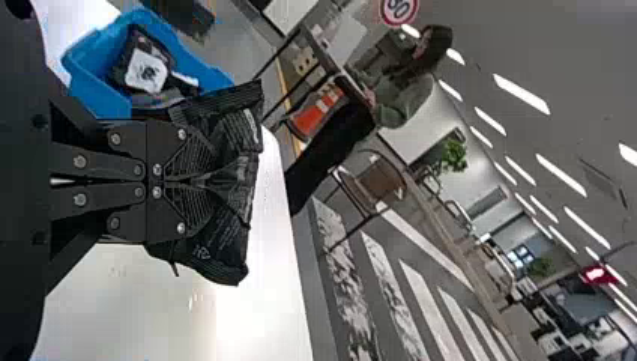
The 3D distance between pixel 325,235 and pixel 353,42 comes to 1.4 meters.
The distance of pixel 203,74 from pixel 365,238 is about 2.7 meters.
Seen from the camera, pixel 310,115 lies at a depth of 3.4 meters.
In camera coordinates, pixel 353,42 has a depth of 1.7 meters.
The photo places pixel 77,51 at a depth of 0.4 meters.
